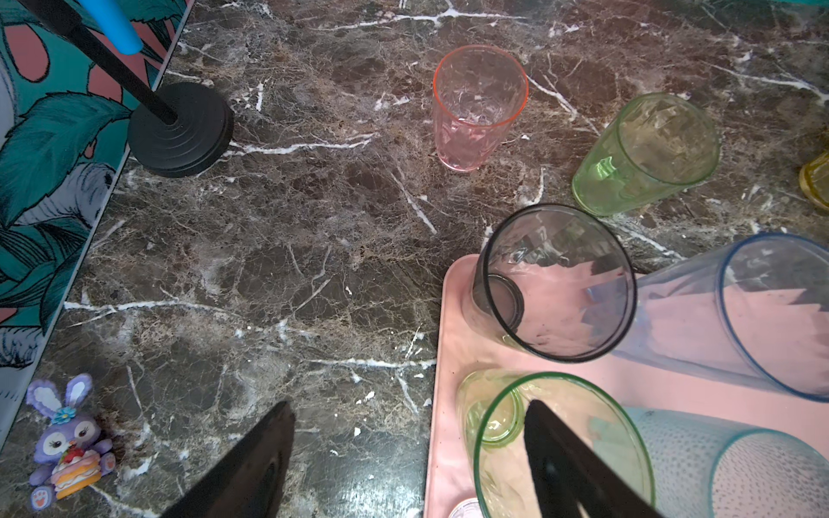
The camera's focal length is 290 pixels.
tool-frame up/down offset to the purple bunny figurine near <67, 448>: 156 mm down
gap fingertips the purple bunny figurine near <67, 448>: 328 mm
